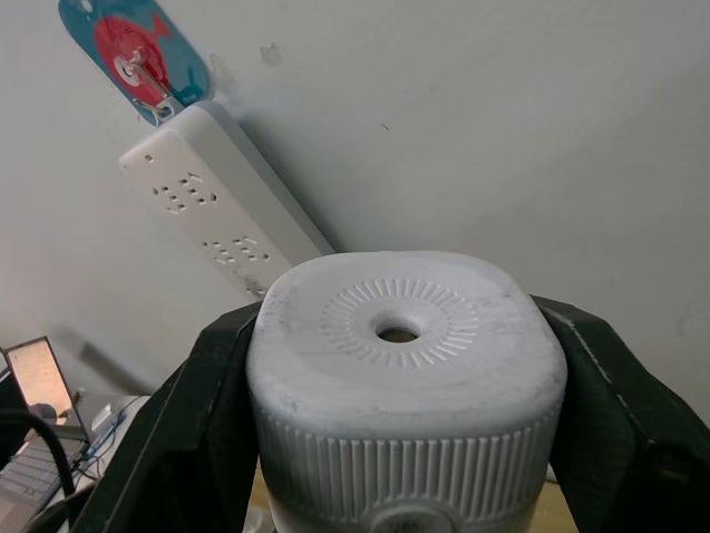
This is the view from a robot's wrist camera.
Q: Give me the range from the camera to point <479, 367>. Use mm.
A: 70 millimetres
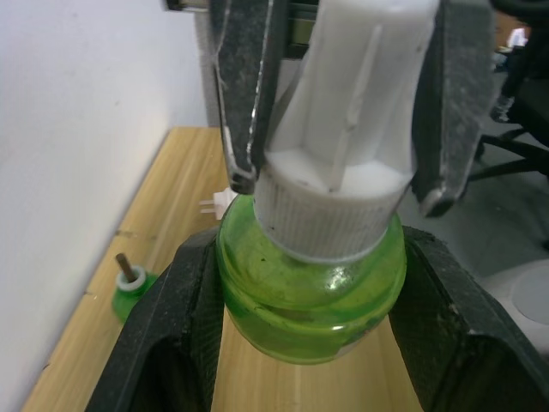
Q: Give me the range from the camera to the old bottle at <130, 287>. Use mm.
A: 267 millimetres
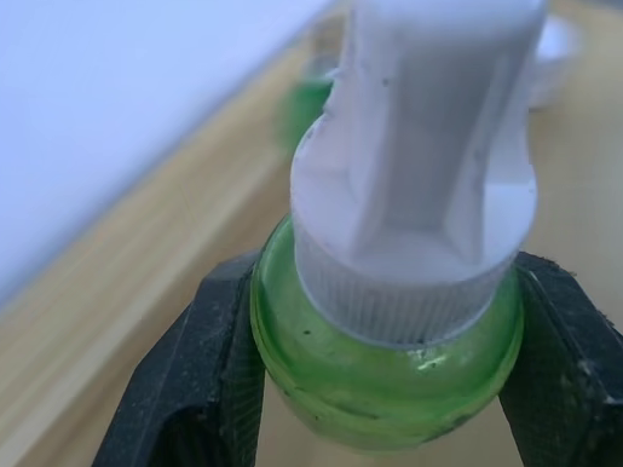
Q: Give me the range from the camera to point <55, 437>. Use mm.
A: 194 millimetres
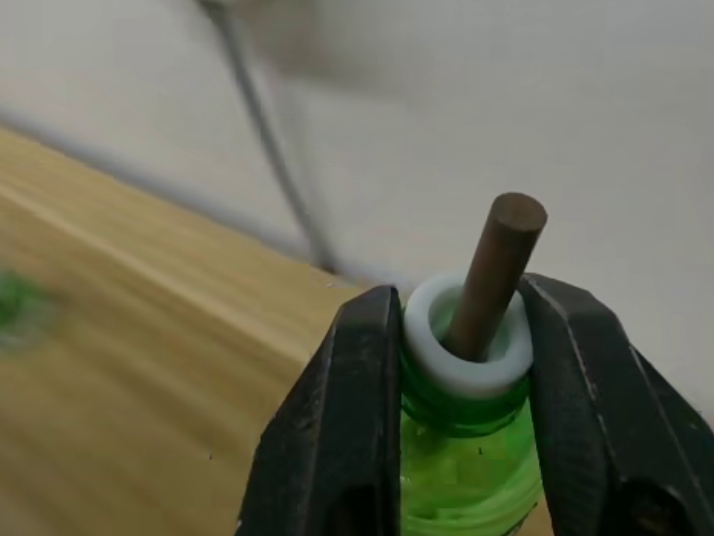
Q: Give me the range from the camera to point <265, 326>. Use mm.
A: 338 millimetres
